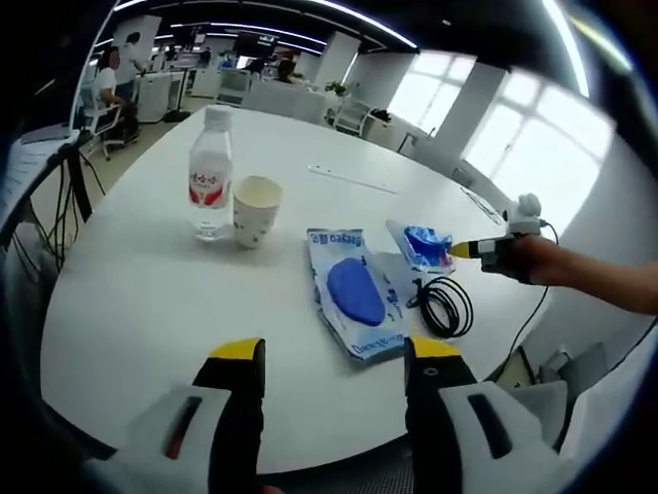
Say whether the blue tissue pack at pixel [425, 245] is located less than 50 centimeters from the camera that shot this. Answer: yes
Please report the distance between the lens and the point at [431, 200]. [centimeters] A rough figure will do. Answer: 79 centimeters
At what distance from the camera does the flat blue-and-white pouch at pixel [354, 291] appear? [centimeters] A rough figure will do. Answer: 29 centimeters
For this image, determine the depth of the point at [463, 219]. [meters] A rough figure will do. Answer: 0.81 meters
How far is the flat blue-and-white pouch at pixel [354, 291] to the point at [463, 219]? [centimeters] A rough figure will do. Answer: 76 centimeters
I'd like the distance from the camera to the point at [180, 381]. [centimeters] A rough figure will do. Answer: 13 centimeters
